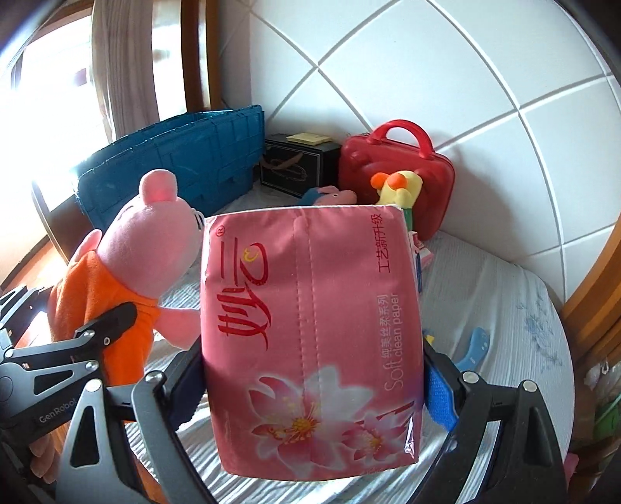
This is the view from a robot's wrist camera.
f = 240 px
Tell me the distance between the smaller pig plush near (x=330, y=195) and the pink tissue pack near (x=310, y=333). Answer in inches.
Estimated: 19.3 inches.
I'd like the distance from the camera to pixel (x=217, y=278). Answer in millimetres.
About 89 millimetres.
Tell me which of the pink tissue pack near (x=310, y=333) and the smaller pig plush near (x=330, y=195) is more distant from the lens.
The smaller pig plush is further away.
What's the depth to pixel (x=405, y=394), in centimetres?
Its depth is about 7.8 centimetres.
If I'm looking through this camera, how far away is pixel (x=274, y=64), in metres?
Depth: 0.593 metres.
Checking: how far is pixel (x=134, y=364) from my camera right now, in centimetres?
Maybe 12.2 centimetres.
